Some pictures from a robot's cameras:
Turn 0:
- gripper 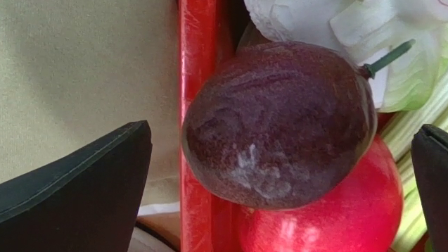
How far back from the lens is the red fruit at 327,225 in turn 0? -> 180 mm
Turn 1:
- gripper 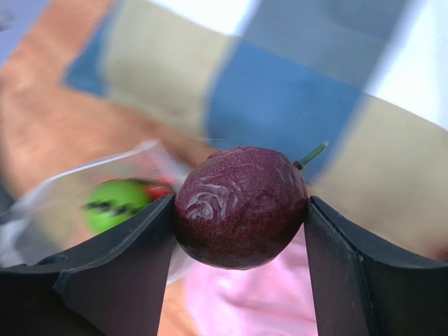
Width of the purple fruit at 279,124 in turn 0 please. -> 63 mm
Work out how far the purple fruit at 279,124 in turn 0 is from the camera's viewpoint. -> 134 mm
